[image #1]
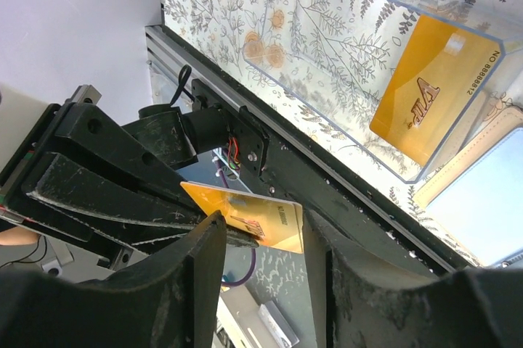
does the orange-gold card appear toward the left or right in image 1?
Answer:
right
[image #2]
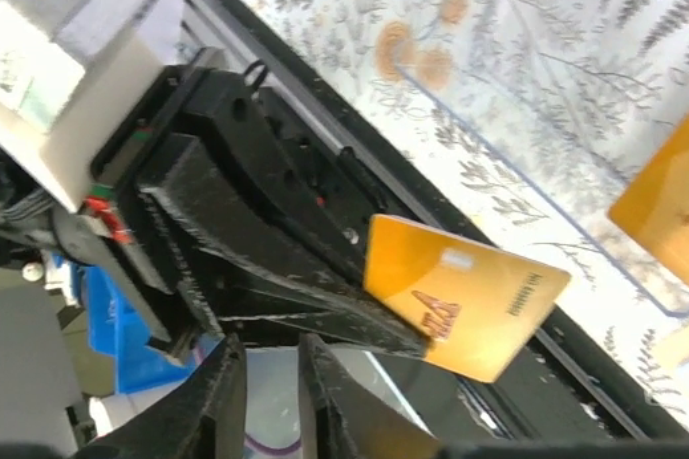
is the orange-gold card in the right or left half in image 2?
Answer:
right
